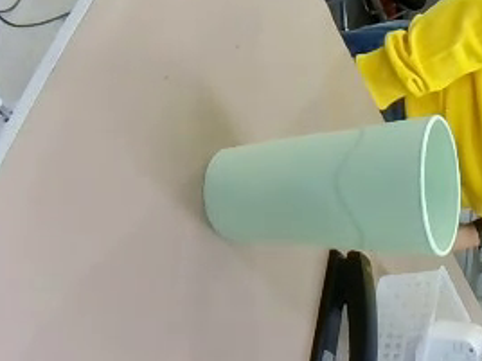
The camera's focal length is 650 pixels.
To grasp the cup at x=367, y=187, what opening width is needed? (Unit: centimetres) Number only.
7

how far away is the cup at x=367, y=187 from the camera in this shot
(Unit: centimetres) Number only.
38

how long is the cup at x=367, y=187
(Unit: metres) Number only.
0.18

